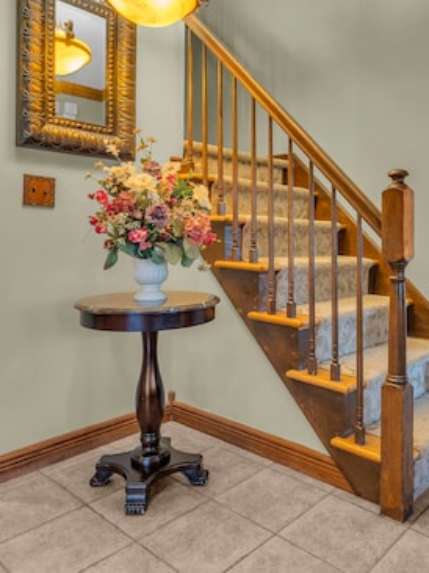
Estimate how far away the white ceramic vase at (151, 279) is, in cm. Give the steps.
Endpoints: (151, 259), (151, 306)
Real span ≈ 18.3 cm
Span in pixels = 306 - 259 = 47 px
Focal length ≈ 480 px
Distance from the camera = focal length * real span / span in pixels = 480 * 18.3 / 47 = 186.9 cm
